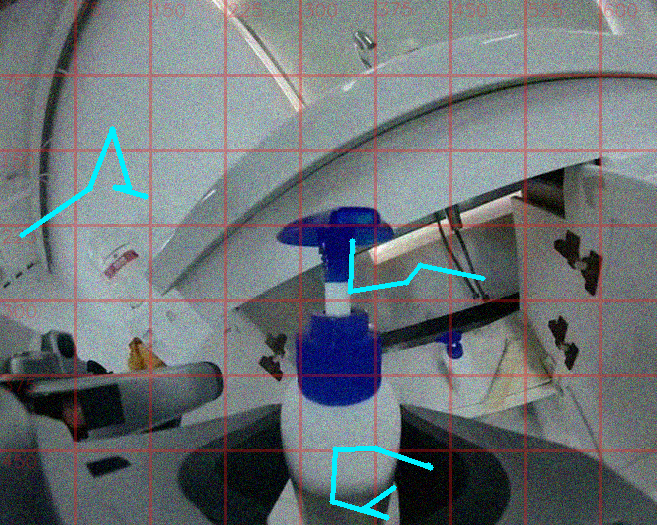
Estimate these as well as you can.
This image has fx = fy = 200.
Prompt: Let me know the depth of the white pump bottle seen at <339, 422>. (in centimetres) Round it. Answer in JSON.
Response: {"answer_cm": 6}

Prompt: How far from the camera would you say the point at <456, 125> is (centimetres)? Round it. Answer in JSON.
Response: {"answer_cm": 16}

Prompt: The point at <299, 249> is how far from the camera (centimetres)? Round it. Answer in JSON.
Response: {"answer_cm": 25}

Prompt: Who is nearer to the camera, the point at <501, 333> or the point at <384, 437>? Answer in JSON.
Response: {"answer": "point at <384, 437>"}

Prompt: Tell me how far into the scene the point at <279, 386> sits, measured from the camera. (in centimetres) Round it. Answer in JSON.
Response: {"answer_cm": 34}

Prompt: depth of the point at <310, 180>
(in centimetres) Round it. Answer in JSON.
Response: {"answer_cm": 21}

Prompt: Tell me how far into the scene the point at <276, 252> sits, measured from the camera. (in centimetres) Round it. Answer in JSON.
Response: {"answer_cm": 26}

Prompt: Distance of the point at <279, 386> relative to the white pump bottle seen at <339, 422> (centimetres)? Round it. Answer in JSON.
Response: {"answer_cm": 35}

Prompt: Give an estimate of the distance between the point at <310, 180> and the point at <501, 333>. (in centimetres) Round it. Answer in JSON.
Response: {"answer_cm": 62}

